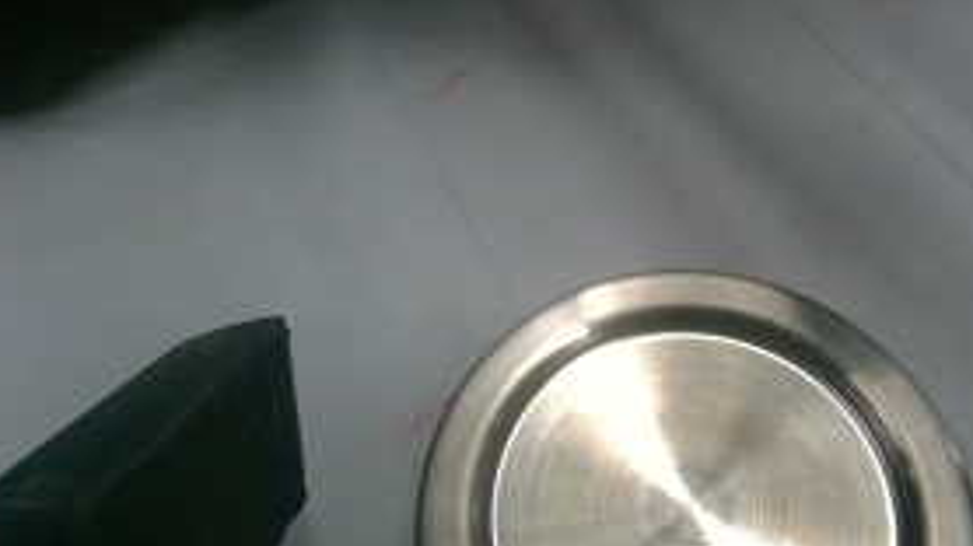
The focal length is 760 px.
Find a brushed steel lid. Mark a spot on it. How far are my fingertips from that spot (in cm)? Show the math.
Where the fingertips would meet: pixel (650, 344), depth ≈ 11.2 cm
Brushed steel lid: pixel (701, 537), depth ≈ 9.7 cm
Ahead = object depth - fingertip depth = 9.7 - 11.2 = -1.5 cm
Right of the fingertips ≈ 0.5 cm
Down from the fingertips ≈ 2.4 cm
Straight-line distance = sqrt(ahead^2 + right^2 + down^2) = sqrt((-1.5)^2 + 0.5^2 + 2.4^2) = 2.9 cm
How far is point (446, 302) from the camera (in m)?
0.139
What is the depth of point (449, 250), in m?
0.145
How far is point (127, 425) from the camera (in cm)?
6.5
